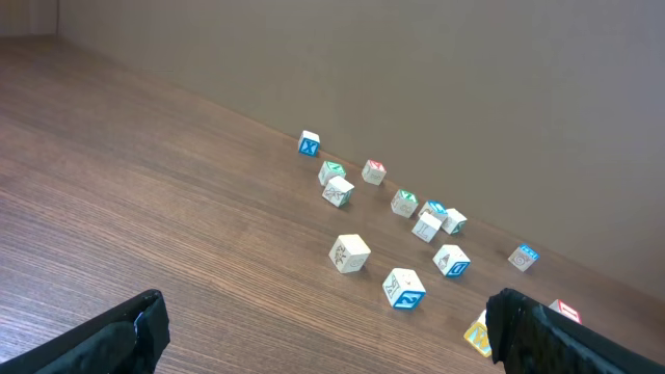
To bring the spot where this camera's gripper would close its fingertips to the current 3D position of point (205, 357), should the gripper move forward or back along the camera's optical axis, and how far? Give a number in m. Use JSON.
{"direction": "forward", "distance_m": 0.142}

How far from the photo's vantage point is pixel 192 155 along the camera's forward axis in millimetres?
443

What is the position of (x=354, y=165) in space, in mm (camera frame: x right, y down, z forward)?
(40, -41, 624)

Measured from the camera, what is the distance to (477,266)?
0.505 m

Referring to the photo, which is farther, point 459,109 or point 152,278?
point 459,109

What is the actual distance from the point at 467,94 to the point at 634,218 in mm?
403

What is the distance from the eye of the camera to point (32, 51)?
49.6 centimetres

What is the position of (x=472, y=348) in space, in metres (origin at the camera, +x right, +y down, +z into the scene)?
(0.148, 0.171, 0.355)

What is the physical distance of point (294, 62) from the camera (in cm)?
56.2

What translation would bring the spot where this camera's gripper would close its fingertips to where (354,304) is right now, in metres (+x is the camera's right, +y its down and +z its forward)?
(0.023, 0.084, 0.243)

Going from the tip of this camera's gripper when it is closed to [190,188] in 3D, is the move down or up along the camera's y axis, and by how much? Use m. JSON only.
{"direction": "up", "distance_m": 0.033}

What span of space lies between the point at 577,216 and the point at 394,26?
1.603ft

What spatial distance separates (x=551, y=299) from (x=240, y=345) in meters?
0.482

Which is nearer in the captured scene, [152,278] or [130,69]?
[152,278]

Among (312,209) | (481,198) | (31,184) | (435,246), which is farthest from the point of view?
(481,198)

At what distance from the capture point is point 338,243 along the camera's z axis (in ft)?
1.223

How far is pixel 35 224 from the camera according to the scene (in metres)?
0.268

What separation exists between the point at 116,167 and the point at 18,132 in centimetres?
10.1

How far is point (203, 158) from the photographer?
1.462 ft

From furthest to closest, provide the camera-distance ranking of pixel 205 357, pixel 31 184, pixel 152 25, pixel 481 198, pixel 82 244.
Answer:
pixel 481 198, pixel 152 25, pixel 31 184, pixel 82 244, pixel 205 357

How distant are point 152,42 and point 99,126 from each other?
240mm

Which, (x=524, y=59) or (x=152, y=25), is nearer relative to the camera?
(x=524, y=59)

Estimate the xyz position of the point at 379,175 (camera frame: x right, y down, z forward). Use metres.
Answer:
(0.080, -0.022, 0.581)

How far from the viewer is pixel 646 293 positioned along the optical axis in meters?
0.693

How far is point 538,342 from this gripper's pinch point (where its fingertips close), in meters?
0.051

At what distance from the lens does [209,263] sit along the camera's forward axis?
308mm

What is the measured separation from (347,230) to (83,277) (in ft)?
0.926
